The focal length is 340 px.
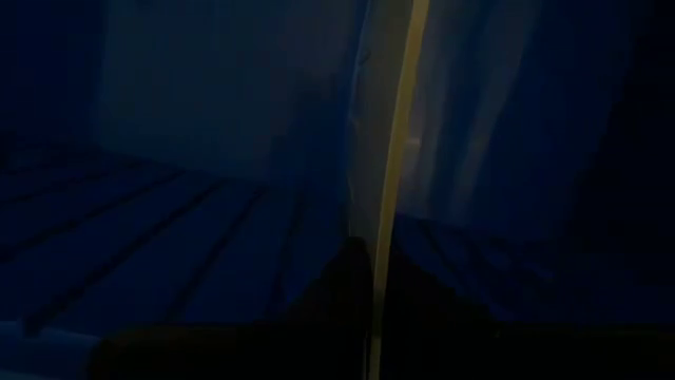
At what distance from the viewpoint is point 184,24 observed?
9.36 inches

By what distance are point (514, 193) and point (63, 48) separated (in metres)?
0.347

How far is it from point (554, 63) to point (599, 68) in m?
0.032

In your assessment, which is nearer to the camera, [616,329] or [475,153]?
[616,329]

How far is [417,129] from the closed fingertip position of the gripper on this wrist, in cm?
16.0

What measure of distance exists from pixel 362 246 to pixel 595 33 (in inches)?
10.00

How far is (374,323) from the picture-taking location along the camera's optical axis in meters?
0.081

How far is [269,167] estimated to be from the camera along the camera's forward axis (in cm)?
25.0

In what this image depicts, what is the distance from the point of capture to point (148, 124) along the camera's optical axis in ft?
0.819

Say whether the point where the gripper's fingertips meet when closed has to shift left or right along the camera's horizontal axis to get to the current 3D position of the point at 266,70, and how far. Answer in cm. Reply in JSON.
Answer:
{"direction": "left", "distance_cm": 6.4}

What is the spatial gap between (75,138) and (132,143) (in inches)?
1.76

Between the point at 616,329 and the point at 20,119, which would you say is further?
the point at 20,119

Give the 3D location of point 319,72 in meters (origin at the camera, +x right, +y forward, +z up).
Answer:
(-0.015, 0.247, 0.087)

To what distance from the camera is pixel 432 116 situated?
0.815ft

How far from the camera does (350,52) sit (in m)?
0.244

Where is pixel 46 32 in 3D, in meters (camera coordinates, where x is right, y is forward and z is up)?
(-0.211, 0.243, 0.116)

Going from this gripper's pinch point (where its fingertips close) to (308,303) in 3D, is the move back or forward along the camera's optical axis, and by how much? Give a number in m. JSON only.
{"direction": "back", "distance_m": 0.045}

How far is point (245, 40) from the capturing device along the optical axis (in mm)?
241

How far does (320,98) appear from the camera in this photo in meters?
0.249

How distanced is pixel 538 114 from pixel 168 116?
0.269 m

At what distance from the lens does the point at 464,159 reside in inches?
9.91

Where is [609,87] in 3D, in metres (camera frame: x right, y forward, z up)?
(0.191, 0.239, 0.075)

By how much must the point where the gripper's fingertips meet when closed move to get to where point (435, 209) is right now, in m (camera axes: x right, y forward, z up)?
(0.061, 0.148, 0.007)

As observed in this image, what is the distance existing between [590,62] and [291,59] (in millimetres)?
211

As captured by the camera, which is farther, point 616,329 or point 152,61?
point 152,61
